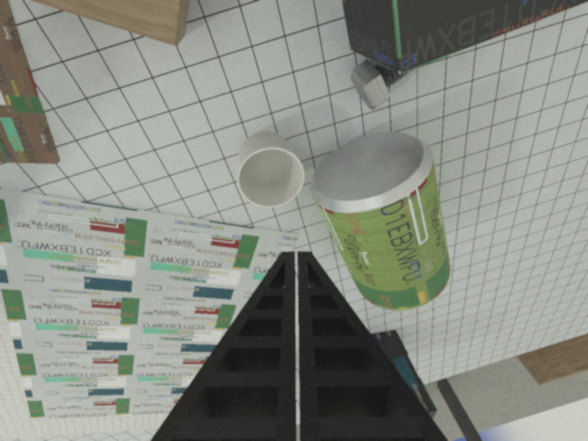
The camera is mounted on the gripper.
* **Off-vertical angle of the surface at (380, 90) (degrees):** 90
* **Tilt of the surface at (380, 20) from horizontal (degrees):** 90
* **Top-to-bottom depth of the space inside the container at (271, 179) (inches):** 1
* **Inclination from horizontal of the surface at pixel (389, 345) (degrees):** 90
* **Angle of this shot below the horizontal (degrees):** 52
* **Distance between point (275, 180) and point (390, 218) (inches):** 3
